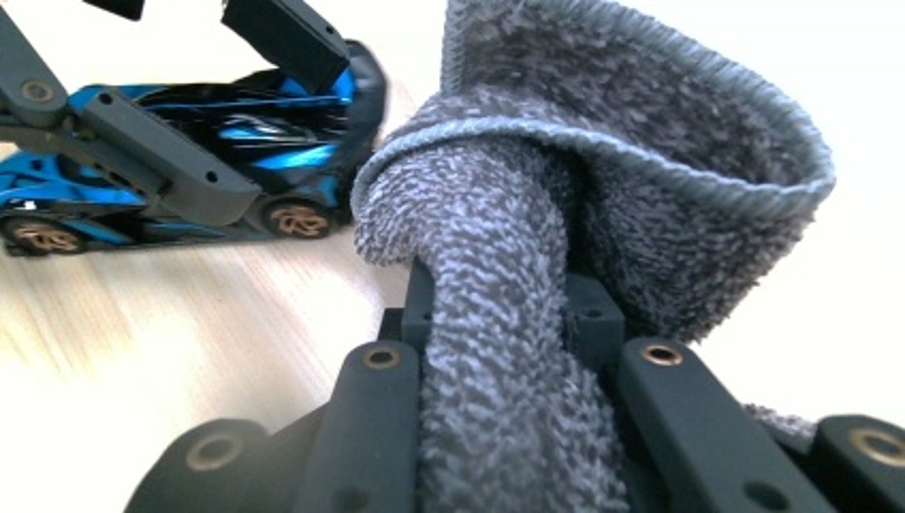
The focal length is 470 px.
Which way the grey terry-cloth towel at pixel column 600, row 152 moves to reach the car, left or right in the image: left.
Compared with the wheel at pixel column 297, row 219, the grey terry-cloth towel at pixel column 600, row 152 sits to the right in the photo.
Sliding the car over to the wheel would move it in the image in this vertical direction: down.
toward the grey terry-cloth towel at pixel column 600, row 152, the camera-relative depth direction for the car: closer
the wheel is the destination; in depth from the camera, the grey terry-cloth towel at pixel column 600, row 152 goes farther
